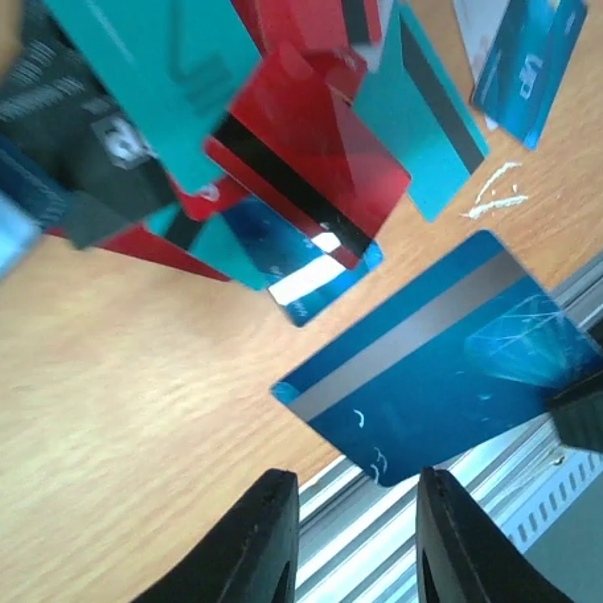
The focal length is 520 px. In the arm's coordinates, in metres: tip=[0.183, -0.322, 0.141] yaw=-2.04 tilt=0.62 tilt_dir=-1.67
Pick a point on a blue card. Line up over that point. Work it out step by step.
Blue card: at (462, 357)
Going straight down, the gripper lands at: (171, 329)
Gap right in the image ≈ 0.048 m
Gap up in the image ≈ 0.011 m, ignoring height (the point only appears below the landing spot because of the viewpoint)
Image right, in the arm's axes = (cos(yaw), sin(yaw)) = (cos(-2.04), sin(-2.04)) = (-0.452, -0.892)
Image up, in the arm's axes = (-sin(yaw), cos(yaw)) = (0.892, -0.452)
Move = gap right × image right + gap up × image up = 0.048 × (-0.452, -0.892) + 0.011 × (0.892, -0.452) = (-0.012, -0.048) m
Target = tip + move = (0.183, -0.322) + (-0.012, -0.048) = (0.171, -0.370) m
Distance to move = √((-0.012)² + (-0.048)²) = 0.049 m
Already lined up (within 0.02 m)? 0.049 ≥ 0.02, so no
